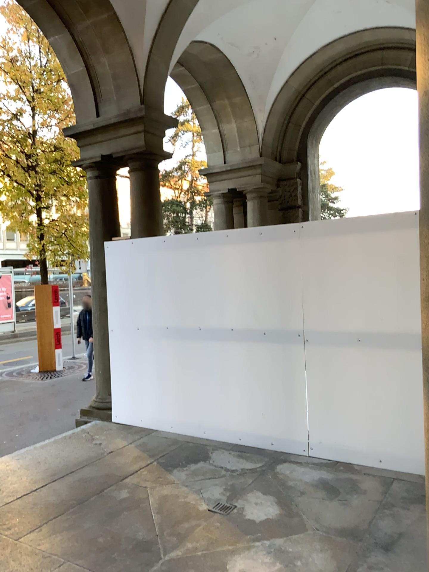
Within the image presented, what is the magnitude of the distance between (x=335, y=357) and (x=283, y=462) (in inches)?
39.8

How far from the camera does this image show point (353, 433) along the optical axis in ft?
13.3

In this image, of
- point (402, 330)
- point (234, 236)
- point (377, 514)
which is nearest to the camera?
point (377, 514)

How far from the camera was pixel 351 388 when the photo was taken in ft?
13.3

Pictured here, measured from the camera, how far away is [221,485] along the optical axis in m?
3.72

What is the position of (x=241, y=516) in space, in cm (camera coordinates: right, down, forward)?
(19, 160, 322)

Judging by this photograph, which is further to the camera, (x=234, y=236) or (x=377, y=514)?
(x=234, y=236)

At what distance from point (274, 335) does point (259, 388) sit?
55 cm

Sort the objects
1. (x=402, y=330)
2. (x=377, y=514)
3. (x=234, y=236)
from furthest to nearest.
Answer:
(x=234, y=236)
(x=402, y=330)
(x=377, y=514)

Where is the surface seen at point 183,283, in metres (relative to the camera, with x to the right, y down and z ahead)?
(-0.32, 0.04, 4.95)

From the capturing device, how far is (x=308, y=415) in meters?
4.27

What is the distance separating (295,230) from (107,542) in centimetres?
285

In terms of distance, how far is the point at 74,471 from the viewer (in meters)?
4.09

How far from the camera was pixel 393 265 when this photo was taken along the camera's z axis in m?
3.86

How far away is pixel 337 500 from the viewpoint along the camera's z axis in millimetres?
3383

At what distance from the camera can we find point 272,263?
442 cm

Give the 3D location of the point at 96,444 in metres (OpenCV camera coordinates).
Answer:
(-1.17, 1.64, 4.72)

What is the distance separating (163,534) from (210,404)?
183 centimetres

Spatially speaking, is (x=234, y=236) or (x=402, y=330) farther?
(x=234, y=236)

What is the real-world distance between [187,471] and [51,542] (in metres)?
1.29

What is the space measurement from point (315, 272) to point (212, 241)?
1.11 meters

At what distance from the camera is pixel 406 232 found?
379 cm
